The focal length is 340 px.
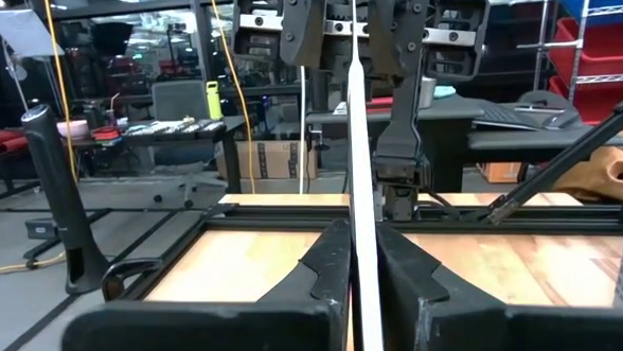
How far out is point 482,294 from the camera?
6.0 cm

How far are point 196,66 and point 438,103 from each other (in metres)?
2.933

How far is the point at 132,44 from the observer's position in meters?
3.320

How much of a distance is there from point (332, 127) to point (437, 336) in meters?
0.875

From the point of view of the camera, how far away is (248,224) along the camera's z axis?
633 millimetres

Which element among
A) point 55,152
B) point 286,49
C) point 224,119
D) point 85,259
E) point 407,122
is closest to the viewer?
point 286,49

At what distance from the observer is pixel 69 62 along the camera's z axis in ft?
10.146

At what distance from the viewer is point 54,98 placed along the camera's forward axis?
10.917 feet

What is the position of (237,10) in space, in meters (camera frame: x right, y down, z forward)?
(-0.056, -0.126, 0.261)

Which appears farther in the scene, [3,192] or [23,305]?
[3,192]

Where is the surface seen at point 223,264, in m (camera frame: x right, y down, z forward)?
(-0.137, 0.139, 0.535)

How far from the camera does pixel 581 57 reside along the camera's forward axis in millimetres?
1713

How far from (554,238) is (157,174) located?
11.672 ft

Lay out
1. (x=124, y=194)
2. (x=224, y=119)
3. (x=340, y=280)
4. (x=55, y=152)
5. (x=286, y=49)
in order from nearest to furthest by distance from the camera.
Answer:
1. (x=340, y=280)
2. (x=286, y=49)
3. (x=55, y=152)
4. (x=224, y=119)
5. (x=124, y=194)

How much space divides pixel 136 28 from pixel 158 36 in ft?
0.727

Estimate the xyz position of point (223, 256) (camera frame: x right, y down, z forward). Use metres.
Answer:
(-0.143, 0.130, 0.555)

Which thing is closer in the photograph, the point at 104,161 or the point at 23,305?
the point at 23,305

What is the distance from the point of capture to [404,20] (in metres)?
0.229

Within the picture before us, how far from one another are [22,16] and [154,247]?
2235 millimetres

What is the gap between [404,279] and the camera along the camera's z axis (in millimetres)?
66

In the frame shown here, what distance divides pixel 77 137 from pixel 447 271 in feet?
7.654

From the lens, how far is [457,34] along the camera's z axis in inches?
9.40
